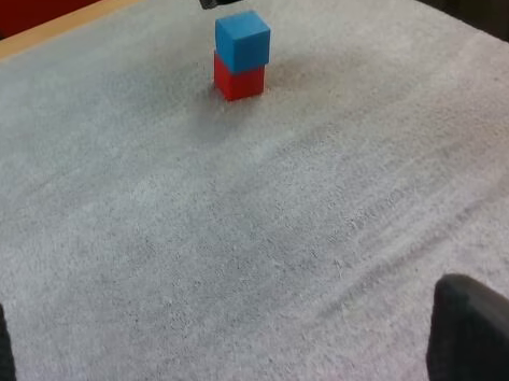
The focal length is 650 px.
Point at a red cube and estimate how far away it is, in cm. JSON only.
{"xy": [239, 83], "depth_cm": 64.2}
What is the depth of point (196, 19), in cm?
77.3
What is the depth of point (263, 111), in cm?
64.3
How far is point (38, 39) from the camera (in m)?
0.753
